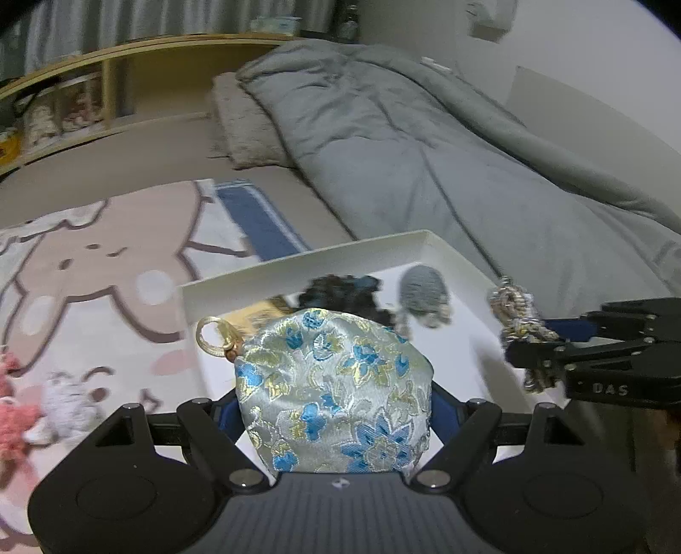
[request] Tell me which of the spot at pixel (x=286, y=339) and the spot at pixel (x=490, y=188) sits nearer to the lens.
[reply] the spot at pixel (x=286, y=339)
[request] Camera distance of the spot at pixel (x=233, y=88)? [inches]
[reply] 25.8 inches
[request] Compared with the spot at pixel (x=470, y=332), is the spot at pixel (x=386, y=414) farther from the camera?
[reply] no
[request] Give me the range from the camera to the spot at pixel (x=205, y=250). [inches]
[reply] 14.6 inches
